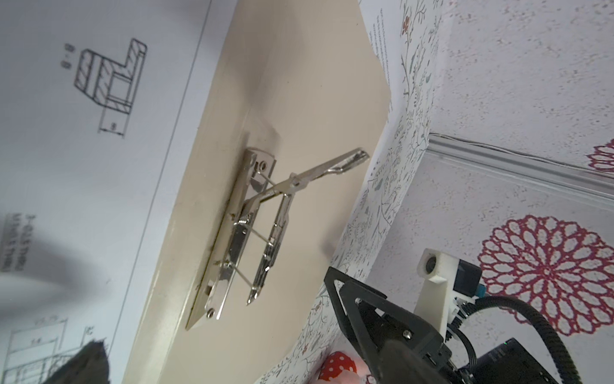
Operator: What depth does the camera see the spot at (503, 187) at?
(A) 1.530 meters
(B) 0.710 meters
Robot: B
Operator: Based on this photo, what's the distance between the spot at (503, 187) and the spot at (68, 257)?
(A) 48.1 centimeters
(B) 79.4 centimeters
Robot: B
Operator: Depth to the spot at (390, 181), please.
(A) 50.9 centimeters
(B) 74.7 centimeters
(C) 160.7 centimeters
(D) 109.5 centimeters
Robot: A
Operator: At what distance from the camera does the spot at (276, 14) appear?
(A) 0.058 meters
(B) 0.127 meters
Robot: B
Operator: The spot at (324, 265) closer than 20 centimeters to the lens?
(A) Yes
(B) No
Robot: B
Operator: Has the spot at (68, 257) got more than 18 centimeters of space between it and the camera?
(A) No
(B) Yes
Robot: A
